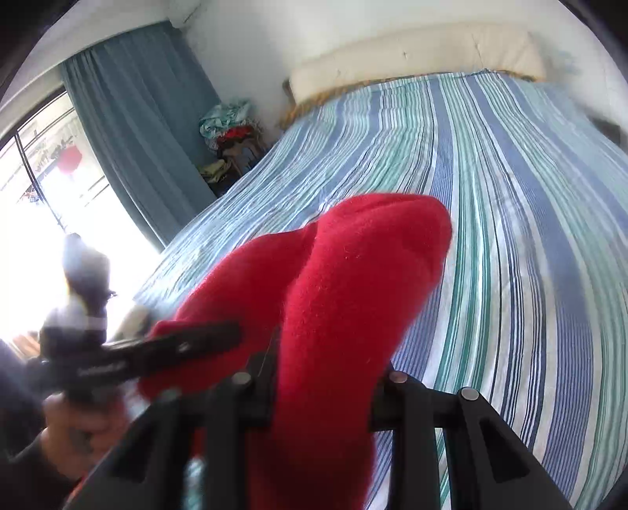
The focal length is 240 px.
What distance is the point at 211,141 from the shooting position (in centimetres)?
170.7

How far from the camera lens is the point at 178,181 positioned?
5.019 ft

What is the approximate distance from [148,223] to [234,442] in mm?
1890

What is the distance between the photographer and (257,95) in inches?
62.19

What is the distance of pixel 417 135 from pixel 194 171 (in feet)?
5.287

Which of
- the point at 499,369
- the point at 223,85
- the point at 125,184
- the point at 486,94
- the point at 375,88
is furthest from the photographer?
the point at 223,85

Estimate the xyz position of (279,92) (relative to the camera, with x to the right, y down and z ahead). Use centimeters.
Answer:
(-28.3, -135.6, 149.7)

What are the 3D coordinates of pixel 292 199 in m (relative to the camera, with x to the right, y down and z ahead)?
(-0.069, -0.201, 0.686)

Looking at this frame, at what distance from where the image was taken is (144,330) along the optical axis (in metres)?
0.498

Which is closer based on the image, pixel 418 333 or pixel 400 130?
pixel 418 333

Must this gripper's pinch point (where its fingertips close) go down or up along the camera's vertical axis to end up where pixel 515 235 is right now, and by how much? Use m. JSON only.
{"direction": "up", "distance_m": 0.083}

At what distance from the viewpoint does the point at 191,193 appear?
5.310 feet

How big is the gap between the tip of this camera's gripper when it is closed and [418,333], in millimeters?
158

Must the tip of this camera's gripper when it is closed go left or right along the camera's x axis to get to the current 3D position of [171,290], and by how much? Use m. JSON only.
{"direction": "left", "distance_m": 0.397}

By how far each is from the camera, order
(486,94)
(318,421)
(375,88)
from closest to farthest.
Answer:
(318,421), (486,94), (375,88)

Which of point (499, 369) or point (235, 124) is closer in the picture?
point (499, 369)

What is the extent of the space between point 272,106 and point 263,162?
34.96 inches

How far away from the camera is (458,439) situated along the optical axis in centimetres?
5.5

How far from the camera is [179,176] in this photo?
1.525 meters

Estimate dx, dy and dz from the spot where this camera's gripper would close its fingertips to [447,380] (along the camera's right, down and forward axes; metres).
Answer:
(0.124, 0.071, 0.059)

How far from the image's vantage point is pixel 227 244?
24.35 inches

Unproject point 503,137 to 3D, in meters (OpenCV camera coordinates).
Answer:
(0.571, -0.398, 0.490)

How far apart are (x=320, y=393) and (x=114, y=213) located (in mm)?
2011

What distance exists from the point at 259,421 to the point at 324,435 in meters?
0.022

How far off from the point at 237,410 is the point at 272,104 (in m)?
2.078

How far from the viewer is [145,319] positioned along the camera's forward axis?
510mm

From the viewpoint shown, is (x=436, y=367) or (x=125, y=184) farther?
(x=125, y=184)
